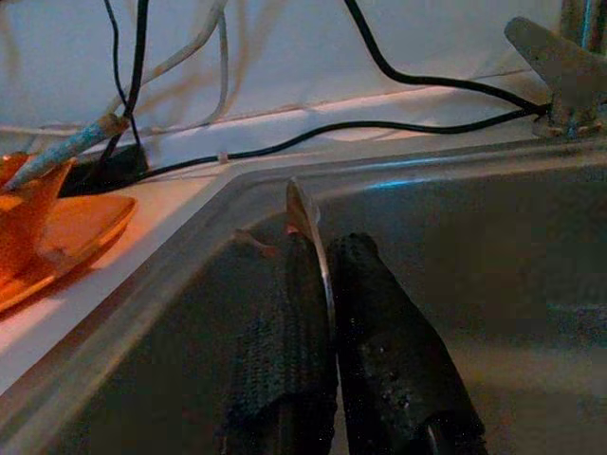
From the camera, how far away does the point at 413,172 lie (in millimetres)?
275

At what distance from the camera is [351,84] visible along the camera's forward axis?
0.344 metres

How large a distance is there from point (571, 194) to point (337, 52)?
0.214m

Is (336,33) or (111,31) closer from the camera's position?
(336,33)

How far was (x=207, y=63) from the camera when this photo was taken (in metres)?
0.366

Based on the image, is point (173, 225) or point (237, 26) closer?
point (173, 225)

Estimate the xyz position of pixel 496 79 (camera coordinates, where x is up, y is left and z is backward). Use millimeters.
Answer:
(117, -157, -305)

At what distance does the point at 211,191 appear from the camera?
1.077 feet

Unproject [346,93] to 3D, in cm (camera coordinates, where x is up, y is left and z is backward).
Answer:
(12.0, -4.1, -34.9)

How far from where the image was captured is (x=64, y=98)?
0.429 meters

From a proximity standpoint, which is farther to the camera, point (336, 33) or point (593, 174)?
point (336, 33)

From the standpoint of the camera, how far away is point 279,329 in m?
0.064

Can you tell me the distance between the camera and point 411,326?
6.4 cm

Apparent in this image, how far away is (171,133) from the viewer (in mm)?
410

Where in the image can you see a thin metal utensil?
(303, 208)

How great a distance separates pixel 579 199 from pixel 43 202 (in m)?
0.331

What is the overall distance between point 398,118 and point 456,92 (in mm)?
50

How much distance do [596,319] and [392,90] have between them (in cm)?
24.1
